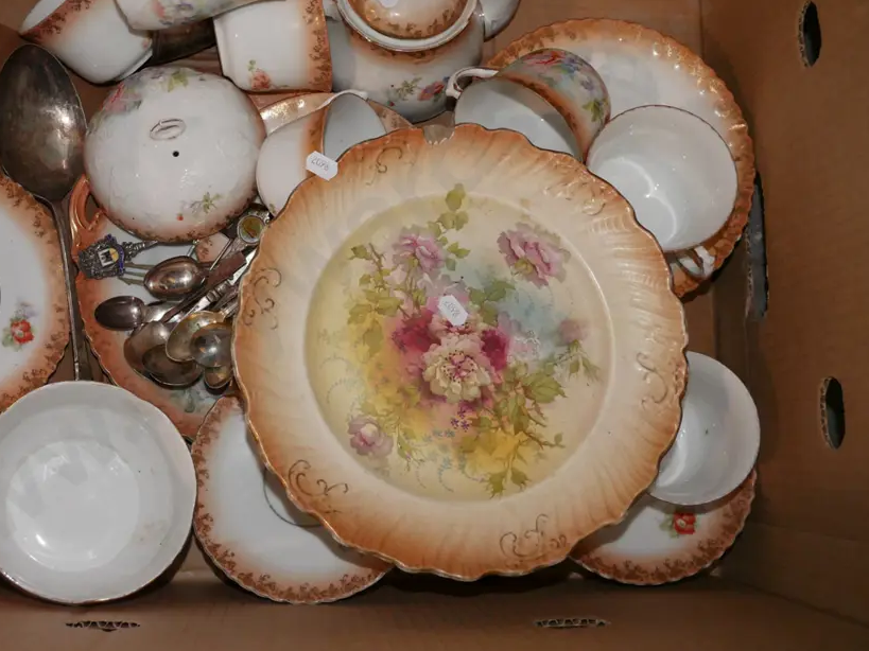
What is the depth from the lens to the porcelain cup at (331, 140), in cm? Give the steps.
Edges: (260, 199), (391, 110)
Physical span across the view ~ 9.8 cm
Span in pixels = sqrt((391 - 260)**2 + (199 - 110)**2) = 158 px
Focal length ~ 1070 px
Depth = focal length * physical span / span in pixels = 1070 * 9.8 / 158 = 66.4 cm
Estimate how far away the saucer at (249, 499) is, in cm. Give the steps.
Edges: (206, 415), (363, 590)
Physical span across the view ~ 13.9 cm
Span in pixels = sqrt((363 - 206)**2 + (590 - 415)**2) = 235 px
Depth = focal length * physical span / span in pixels = 1070 * 13.9 / 235 = 63.3 cm
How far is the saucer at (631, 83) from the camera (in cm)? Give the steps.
Edges: (530, 31), (722, 265)
Physical span across the view ~ 19.1 cm
Span in pixels = sqrt((722 - 530)**2 + (265 - 31)**2) = 303 px
Depth = focal length * physical span / span in pixels = 1070 * 19.1 / 303 = 67.4 cm
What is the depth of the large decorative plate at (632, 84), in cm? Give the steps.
Edges: (530, 30), (723, 264)
Physical span across the view ~ 19.1 cm
Span in pixels = sqrt((723 - 530)**2 + (264 - 30)**2) = 303 px
Depth = focal length * physical span / span in pixels = 1070 * 19.1 / 303 = 67.4 cm
